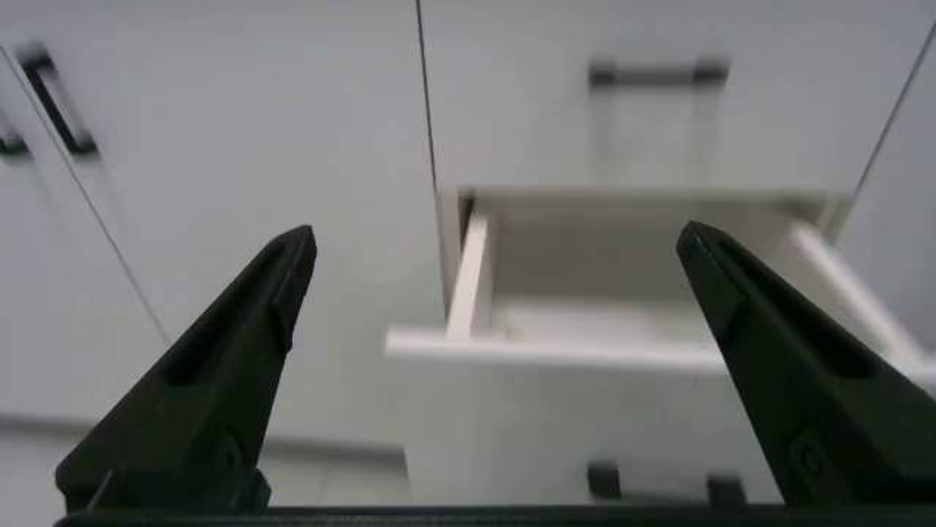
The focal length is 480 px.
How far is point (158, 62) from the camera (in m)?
0.407
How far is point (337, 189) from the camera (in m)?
0.456
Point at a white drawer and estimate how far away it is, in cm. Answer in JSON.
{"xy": [775, 133], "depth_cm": 39.1}
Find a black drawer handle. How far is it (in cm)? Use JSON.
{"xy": [704, 75], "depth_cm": 36.8}
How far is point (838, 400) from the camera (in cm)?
7.8
